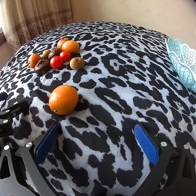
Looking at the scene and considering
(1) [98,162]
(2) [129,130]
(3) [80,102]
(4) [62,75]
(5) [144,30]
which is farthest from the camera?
(5) [144,30]

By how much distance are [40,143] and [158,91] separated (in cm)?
18.0

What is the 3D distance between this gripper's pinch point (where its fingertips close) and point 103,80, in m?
0.07

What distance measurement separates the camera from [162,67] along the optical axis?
170 millimetres

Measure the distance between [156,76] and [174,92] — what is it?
0.161 feet

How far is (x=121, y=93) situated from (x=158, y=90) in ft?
0.23

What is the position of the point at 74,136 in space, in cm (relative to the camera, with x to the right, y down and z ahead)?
(-2.7, 4.6, 10.0)

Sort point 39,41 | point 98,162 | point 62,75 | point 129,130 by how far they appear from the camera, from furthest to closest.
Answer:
point 39,41 → point 62,75 → point 129,130 → point 98,162

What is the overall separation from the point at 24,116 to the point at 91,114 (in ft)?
0.37

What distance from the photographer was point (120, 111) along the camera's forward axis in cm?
12.1

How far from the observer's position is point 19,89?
15.4 cm

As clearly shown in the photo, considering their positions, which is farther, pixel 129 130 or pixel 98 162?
pixel 129 130

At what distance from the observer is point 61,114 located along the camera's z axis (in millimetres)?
112

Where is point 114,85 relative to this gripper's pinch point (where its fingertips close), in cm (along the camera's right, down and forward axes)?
(2.9, -5.8, 1.9)

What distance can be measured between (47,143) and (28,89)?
13.4 centimetres

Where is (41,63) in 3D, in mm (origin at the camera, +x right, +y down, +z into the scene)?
(-124, -77, 169)

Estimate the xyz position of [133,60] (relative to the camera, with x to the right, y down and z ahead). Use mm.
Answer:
(80, -84, 184)

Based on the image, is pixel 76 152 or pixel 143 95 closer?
pixel 76 152

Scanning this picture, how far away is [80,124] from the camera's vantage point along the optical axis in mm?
110

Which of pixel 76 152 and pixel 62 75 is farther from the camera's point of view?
pixel 62 75

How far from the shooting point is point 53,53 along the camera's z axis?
0.18 m

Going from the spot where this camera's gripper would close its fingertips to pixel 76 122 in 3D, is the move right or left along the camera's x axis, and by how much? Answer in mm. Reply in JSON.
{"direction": "left", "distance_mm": 25}

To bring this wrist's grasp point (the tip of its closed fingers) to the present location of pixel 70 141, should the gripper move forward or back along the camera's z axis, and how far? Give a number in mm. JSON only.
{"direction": "back", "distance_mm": 32}

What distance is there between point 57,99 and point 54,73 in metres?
0.09

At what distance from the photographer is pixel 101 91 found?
0.14m

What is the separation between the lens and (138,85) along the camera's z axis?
5.68 inches

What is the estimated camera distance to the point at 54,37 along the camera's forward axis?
0.30 m
